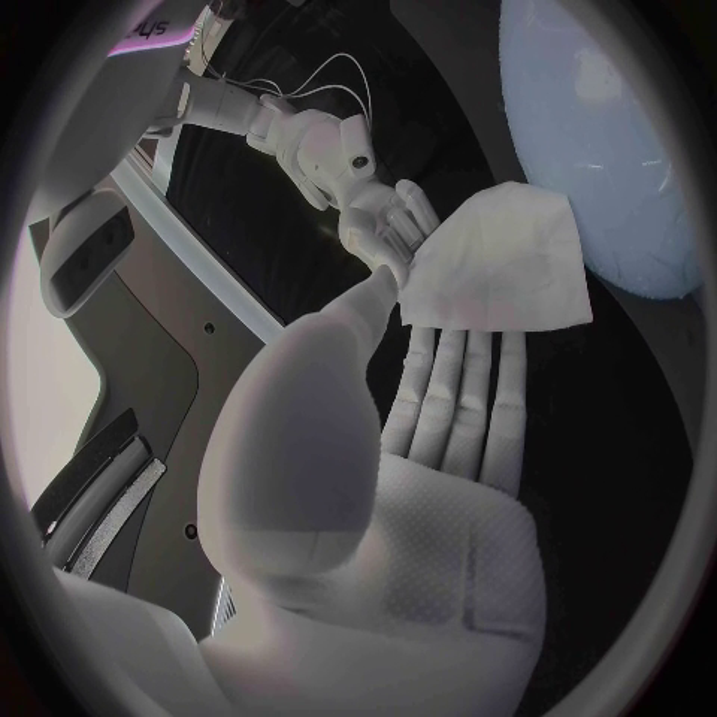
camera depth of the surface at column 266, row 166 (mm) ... 864
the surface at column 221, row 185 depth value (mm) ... 931
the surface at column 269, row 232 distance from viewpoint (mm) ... 1114
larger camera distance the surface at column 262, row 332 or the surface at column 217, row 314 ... surface at column 262, row 332
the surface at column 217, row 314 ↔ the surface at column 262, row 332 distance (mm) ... 351
